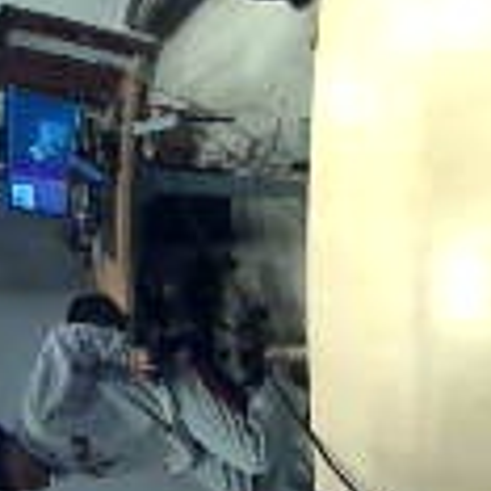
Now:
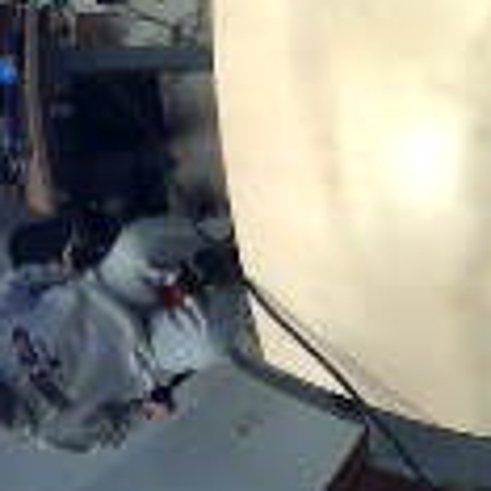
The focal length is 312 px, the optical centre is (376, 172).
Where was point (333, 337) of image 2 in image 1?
[372, 489]
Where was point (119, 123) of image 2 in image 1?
[189, 220]
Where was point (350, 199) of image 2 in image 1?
[396, 418]
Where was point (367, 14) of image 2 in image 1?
[417, 317]
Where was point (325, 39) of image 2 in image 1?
[388, 322]
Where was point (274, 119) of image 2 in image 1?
[349, 355]
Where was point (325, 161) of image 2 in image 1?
[381, 392]
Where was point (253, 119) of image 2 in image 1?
[333, 348]
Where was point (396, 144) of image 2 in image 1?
[429, 398]
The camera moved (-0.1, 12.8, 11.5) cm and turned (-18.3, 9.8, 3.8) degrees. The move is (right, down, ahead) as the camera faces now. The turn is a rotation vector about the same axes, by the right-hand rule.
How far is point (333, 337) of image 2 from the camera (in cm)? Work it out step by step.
Same point in image 1: (372, 489)
Lens distortion: too large to triangulate
Depth ≈ 24.1 cm
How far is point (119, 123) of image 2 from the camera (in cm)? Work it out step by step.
Same point in image 1: (189, 220)
Lens distortion: too large to triangulate
Depth ≈ 145.9 cm
